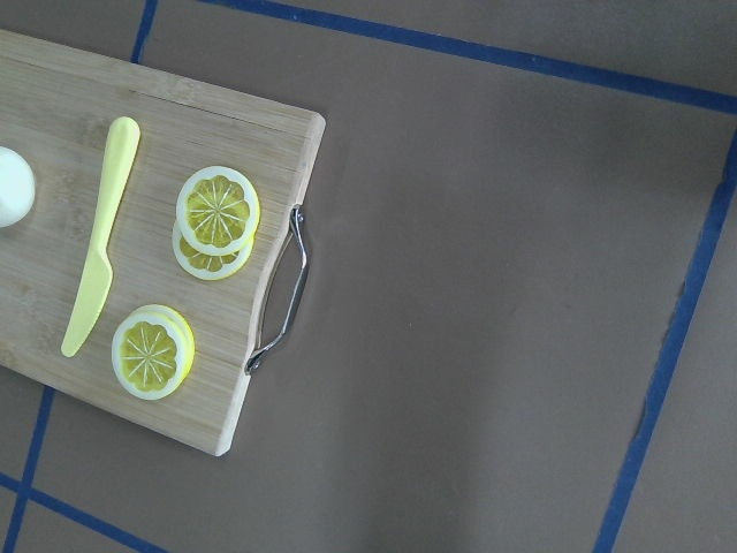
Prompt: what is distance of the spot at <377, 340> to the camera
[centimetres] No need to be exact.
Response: 35 cm

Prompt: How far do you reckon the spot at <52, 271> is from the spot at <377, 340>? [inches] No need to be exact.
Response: 10 in

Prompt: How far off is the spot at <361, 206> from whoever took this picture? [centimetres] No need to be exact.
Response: 35 cm

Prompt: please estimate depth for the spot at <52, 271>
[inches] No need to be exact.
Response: 15 in

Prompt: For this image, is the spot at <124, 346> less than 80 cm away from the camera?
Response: yes

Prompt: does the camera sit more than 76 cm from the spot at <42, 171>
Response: no

